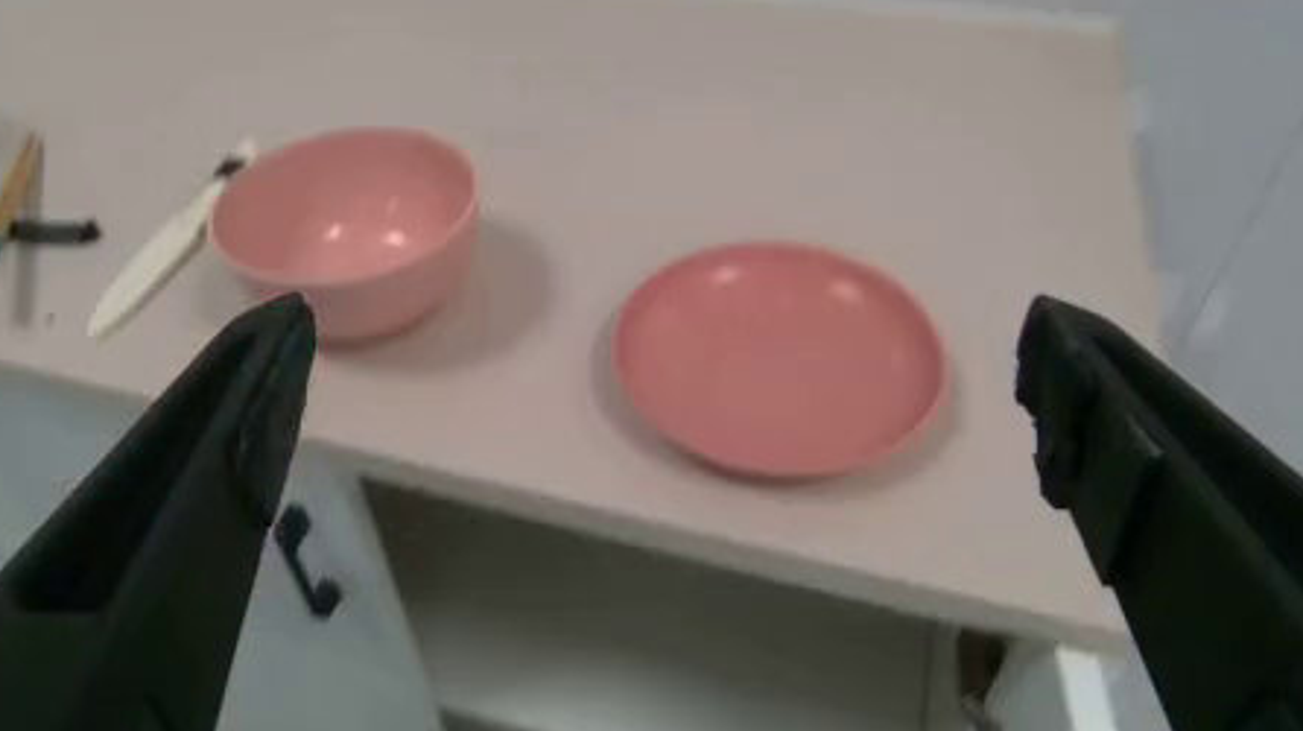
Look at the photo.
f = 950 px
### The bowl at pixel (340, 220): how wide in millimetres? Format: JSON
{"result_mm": 143}

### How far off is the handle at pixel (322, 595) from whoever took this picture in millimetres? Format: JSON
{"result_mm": 619}

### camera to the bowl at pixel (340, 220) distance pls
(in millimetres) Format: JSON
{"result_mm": 573}

